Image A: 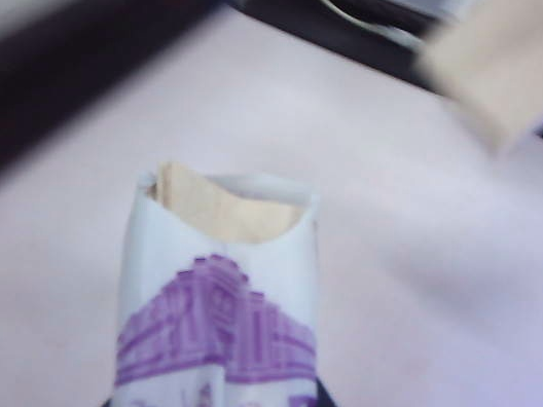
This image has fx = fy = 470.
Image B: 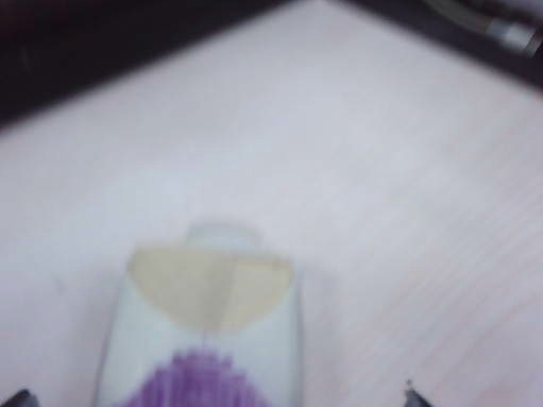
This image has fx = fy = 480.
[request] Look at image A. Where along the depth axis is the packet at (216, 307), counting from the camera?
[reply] The camera is separated from the packet at (216, 307) by 9.1 cm.
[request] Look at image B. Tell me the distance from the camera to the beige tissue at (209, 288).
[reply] The picture puts the beige tissue at (209, 288) at a depth of 13.3 cm.
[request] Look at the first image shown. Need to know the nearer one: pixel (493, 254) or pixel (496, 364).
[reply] Of pixel (493, 254) and pixel (496, 364), the lower depth value goes to pixel (496, 364).
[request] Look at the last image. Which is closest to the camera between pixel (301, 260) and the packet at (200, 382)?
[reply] Comparing how far pixel (301, 260) and the packet at (200, 382) are from the camera, the nearer is the packet at (200, 382).
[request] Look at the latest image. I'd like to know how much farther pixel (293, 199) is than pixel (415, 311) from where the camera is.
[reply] Pixel (293, 199) sits deeper in the scene than pixel (415, 311), by 3.0 cm.
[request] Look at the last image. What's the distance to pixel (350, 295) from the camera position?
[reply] The distance between the lens and pixel (350, 295) is 17.3 cm.
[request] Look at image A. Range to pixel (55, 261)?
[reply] The distance from the camera to pixel (55, 261) comes out to 21.3 cm.
